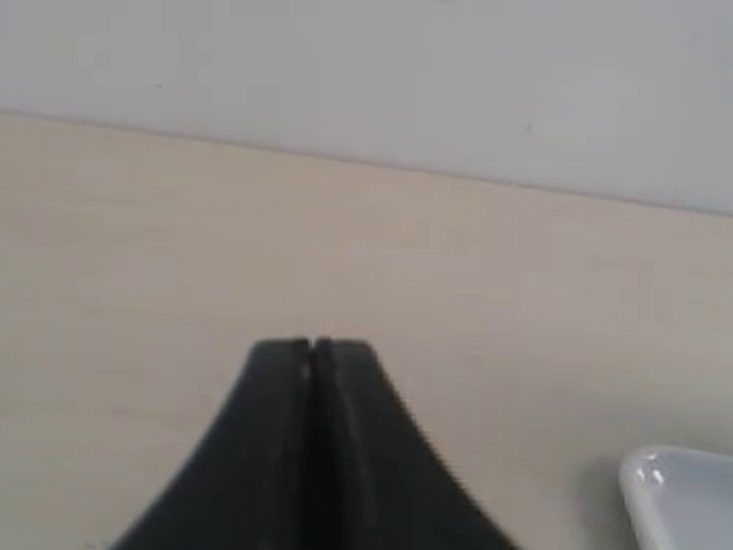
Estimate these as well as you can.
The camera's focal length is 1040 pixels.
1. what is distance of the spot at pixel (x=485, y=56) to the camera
It's 68.1 centimetres away.
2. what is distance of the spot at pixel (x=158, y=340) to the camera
It's 49.7 centimetres away.
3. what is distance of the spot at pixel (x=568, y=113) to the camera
It's 71.0 centimetres away.
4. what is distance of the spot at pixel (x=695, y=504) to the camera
It's 48.0 centimetres away.
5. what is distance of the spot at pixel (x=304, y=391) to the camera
It's 10.3 centimetres away.
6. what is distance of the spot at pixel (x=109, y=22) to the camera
It's 64.6 centimetres away.
